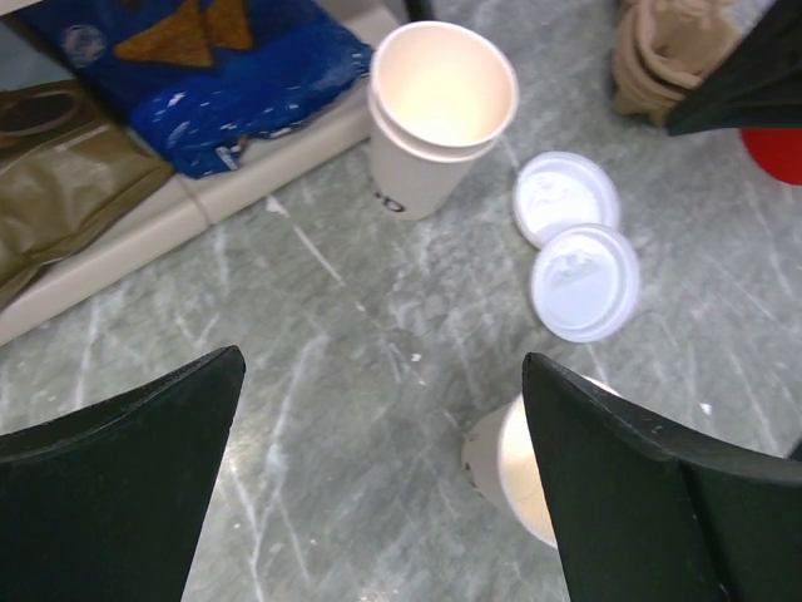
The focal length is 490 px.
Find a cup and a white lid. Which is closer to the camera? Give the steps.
Cup: at (444, 87), depth ≈ 31.0 cm
White lid: at (564, 191), depth ≈ 41.5 cm
Depths: 31.0 < 41.5
Closer: cup
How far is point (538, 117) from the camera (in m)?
0.453
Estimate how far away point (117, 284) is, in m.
0.343
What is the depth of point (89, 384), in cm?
32.2
